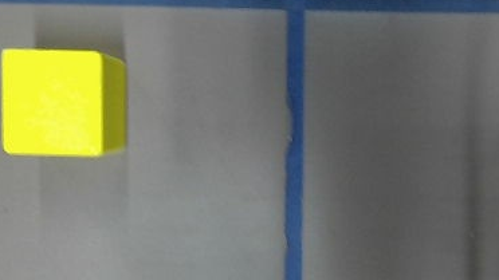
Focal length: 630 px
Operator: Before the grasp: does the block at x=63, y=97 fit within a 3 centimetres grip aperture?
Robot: No
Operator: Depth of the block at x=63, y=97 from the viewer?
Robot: 30.5 centimetres
